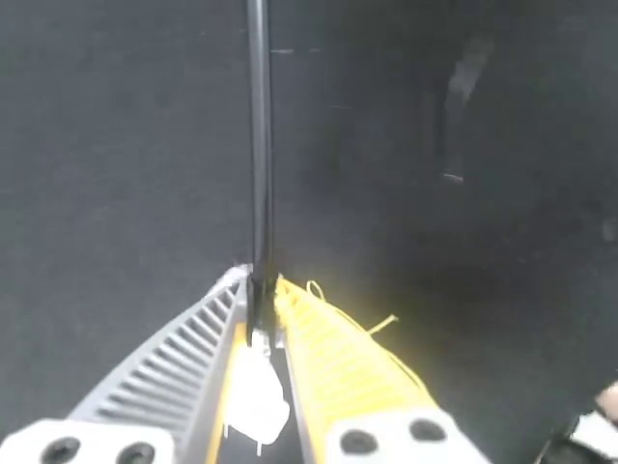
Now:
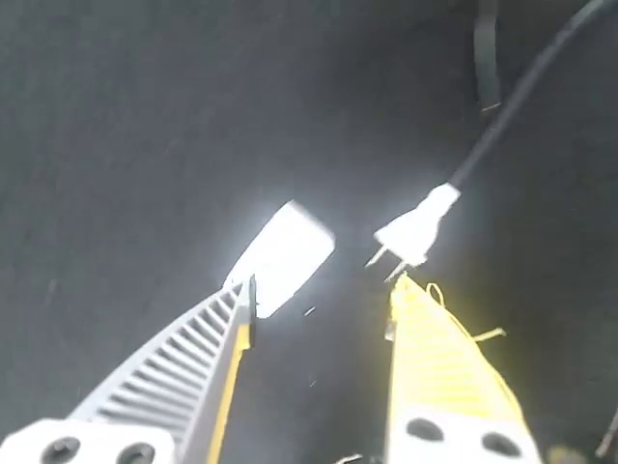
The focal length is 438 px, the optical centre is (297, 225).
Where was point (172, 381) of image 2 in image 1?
on the gripper
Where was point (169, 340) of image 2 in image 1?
on the gripper
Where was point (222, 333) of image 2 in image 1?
on the gripper
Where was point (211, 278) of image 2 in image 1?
hidden
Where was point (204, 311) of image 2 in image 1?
on the gripper
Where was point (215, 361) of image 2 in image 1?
on the gripper
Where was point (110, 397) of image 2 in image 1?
on the gripper
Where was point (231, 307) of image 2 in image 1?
on the gripper
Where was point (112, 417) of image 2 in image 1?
on the gripper
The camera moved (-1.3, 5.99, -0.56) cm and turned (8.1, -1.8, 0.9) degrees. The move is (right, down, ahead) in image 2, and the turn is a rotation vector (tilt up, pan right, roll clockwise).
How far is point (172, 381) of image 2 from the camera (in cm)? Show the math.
Same point in image 1: it moves with the camera, so can't triangulate
Estimated depth ≈ 8.7 cm
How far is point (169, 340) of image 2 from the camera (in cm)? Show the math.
Same point in image 1: it moves with the camera, so can't triangulate
Estimated depth ≈ 9.7 cm
